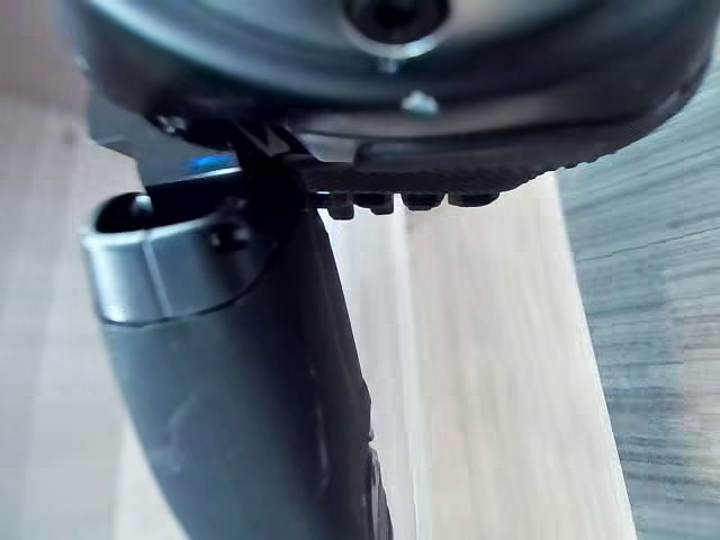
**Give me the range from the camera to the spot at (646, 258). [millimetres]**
Close to 532 millimetres.

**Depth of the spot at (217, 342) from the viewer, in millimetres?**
About 45 millimetres.

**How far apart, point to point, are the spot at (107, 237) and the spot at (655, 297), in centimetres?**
Around 66.9 centimetres, point to point.

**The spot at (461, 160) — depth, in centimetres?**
Looks like 5.7 centimetres.

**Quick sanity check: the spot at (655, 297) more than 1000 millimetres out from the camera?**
No.

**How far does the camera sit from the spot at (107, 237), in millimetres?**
The spot at (107, 237) sits about 43 millimetres away.

